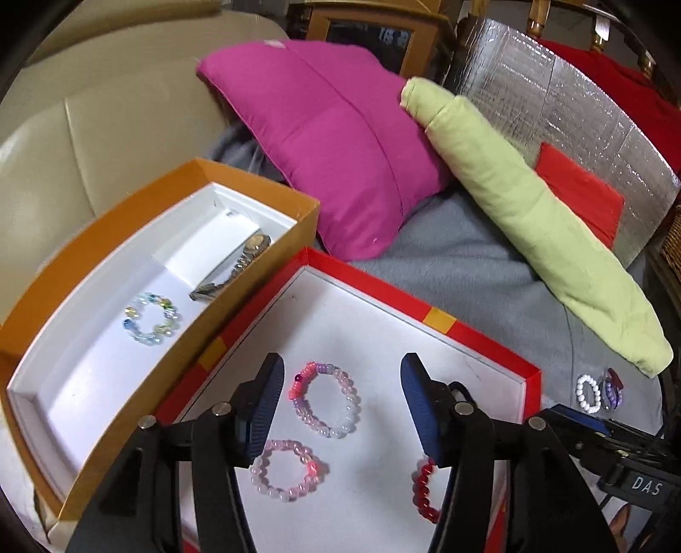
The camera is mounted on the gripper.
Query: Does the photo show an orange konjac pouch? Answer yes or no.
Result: No.
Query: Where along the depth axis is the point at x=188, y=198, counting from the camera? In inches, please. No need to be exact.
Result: About 9 inches.
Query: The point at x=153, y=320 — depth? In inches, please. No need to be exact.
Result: About 7 inches.
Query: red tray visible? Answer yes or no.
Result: Yes.
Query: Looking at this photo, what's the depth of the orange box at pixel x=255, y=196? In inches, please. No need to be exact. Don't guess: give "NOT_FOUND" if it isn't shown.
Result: About 10 inches.
